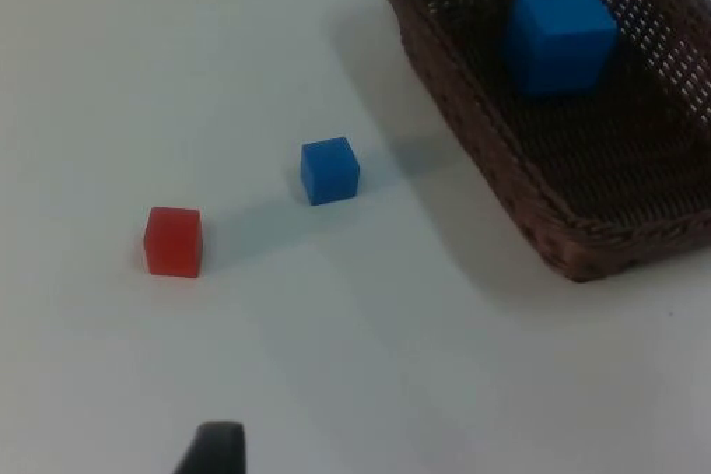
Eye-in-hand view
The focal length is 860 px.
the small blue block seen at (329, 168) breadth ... 37 mm
